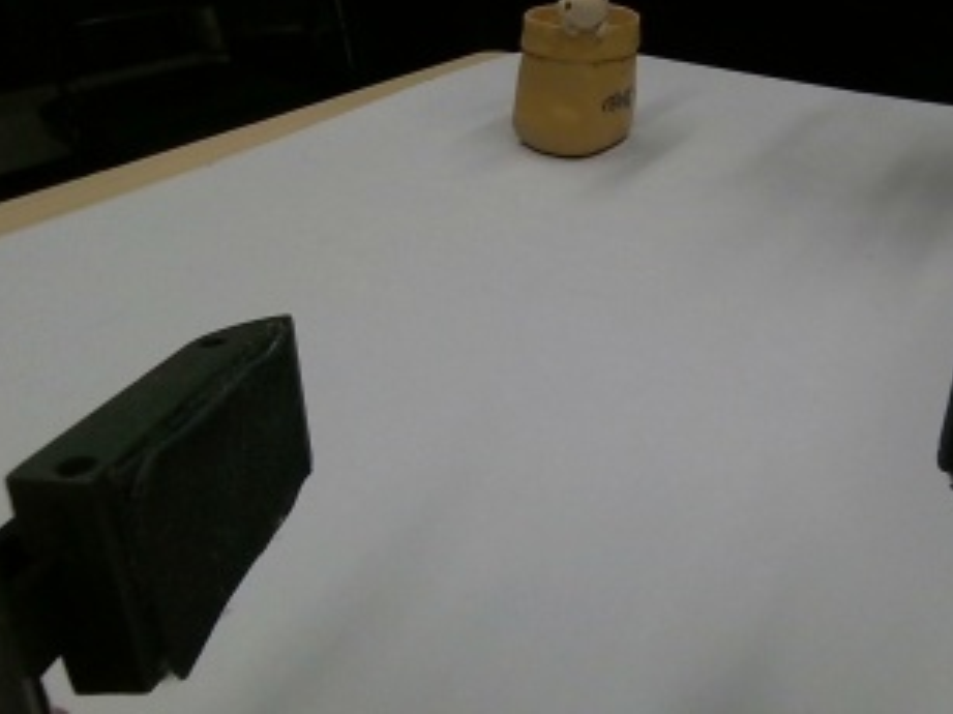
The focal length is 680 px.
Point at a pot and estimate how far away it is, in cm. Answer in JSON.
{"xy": [578, 76], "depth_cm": 40.6}
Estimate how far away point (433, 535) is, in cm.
20.0
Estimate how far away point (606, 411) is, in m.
0.245
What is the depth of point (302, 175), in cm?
41.0
